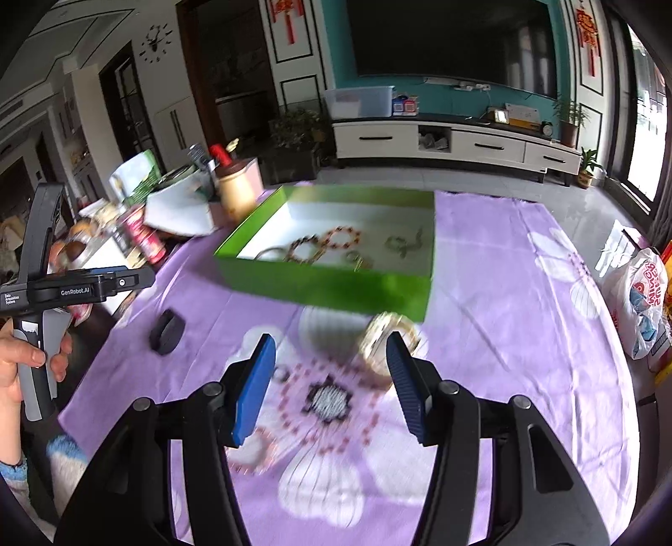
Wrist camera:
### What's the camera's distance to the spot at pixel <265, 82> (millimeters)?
Roughly 2888 mm

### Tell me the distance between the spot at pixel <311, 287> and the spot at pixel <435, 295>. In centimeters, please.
Roughly 15.6 cm

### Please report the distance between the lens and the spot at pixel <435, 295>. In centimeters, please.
Roughly 31.1 cm

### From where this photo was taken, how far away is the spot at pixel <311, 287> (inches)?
Roughly 11.8 in

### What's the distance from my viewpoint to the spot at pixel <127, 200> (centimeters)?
Roughly 50.1 cm

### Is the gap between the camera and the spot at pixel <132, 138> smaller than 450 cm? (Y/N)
Y

